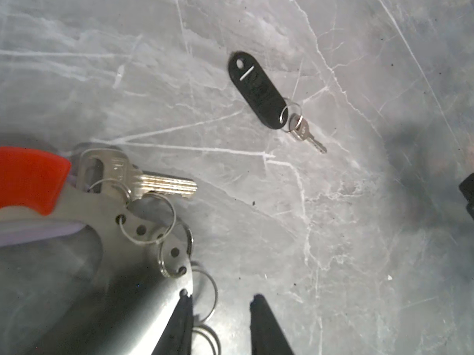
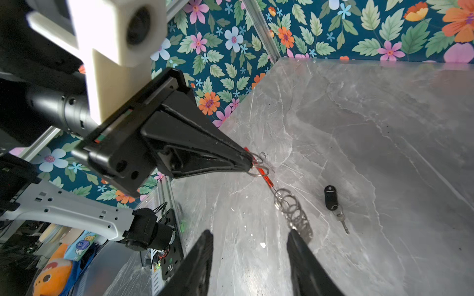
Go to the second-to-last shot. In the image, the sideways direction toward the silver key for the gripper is left.
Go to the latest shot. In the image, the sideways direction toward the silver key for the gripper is right.
